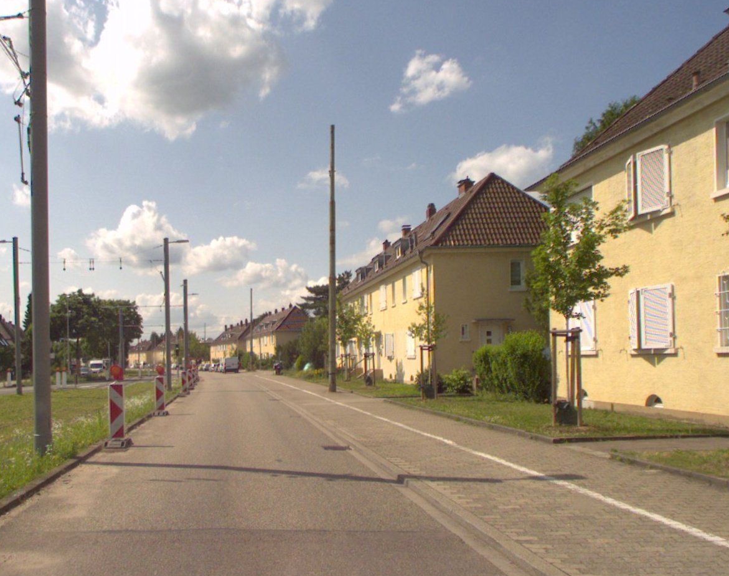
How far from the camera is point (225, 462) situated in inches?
324

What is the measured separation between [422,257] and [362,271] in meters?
18.3

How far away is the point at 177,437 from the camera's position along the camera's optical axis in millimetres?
11211

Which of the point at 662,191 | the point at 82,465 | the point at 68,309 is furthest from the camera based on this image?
the point at 68,309

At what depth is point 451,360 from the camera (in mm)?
28860

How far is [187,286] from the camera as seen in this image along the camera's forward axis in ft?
193

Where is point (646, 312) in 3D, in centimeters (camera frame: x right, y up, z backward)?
(580, -61, -1488)

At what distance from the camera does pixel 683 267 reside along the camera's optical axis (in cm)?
1427

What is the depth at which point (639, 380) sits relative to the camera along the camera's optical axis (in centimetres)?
1540

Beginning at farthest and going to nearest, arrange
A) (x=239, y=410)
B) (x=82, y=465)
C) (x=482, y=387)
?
(x=482, y=387) > (x=239, y=410) > (x=82, y=465)

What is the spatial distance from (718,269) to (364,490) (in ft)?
31.1

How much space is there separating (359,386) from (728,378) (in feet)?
59.4

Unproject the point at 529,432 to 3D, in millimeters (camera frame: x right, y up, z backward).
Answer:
(2821, -2612, -11677)

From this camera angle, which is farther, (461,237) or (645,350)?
(461,237)

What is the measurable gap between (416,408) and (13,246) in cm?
2462

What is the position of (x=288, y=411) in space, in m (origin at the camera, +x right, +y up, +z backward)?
(-2.33, -3.57, -17.53)

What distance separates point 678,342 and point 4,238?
30724 mm

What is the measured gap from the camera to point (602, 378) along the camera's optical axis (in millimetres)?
16734

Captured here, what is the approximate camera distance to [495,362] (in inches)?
839

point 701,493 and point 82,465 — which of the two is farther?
point 82,465

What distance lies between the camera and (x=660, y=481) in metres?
7.50

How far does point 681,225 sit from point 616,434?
17.4 ft

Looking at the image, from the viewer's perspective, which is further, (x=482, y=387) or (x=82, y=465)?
(x=482, y=387)
